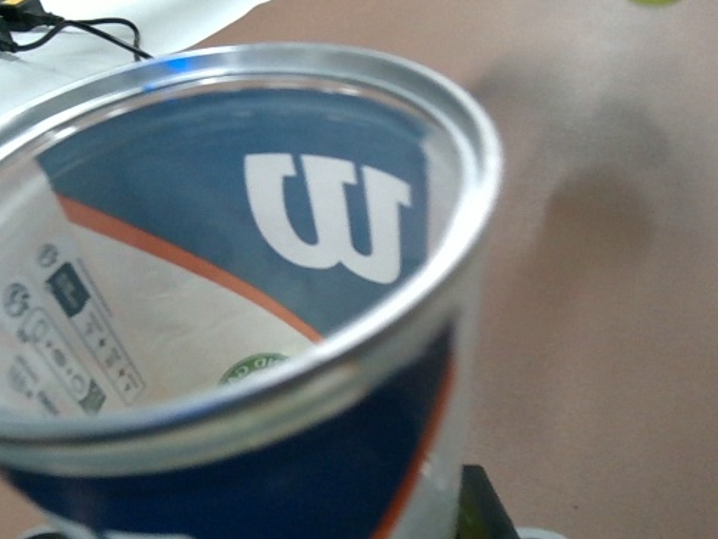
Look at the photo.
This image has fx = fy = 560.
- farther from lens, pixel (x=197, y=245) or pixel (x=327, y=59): pixel (x=197, y=245)
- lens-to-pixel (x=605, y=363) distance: 30.5 centimetres
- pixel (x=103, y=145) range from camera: 13.9 centimetres
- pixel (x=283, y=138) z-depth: 14.7 centimetres
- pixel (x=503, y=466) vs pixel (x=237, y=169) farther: pixel (x=503, y=466)
